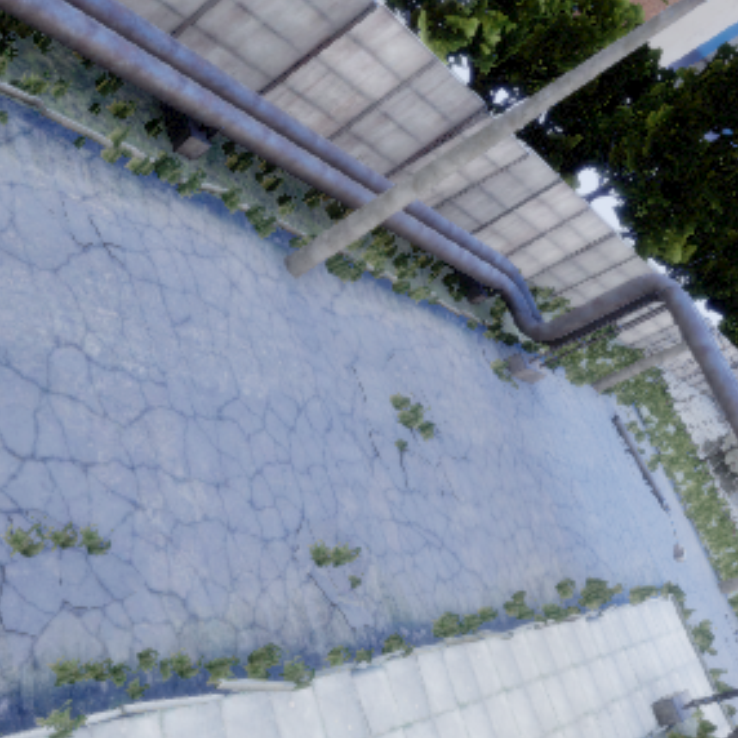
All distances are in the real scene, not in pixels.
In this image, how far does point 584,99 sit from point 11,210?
22.3 metres

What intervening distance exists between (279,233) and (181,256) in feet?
13.0

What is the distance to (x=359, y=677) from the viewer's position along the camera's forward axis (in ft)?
41.8

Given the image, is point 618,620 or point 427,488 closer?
point 427,488

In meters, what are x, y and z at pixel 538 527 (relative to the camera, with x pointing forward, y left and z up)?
(22.17, -4.23, -4.09)

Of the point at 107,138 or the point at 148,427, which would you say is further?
the point at 107,138

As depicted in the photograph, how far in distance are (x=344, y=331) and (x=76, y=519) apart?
30.7 ft

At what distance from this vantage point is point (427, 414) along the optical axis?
1947cm

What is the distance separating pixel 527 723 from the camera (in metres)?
16.6

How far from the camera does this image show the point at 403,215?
2079 cm

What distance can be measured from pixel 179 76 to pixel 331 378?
6345 mm

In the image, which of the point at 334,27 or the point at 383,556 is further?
the point at 334,27

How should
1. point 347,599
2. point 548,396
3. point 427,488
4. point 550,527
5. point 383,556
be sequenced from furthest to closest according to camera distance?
1. point 548,396
2. point 550,527
3. point 427,488
4. point 383,556
5. point 347,599

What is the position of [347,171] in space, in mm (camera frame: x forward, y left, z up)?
(19552, 613, 4677)

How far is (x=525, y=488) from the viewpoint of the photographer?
2271 centimetres

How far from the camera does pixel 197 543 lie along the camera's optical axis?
11.0 m

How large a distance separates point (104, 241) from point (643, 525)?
24.5 m

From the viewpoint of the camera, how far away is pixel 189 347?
13.0m

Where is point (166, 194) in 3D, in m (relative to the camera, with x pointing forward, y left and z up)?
(14.47, 3.69, 3.14)

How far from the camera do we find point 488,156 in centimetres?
2459

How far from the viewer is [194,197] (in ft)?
50.1

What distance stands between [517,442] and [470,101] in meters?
9.39

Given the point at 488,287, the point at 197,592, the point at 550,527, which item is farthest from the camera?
the point at 488,287
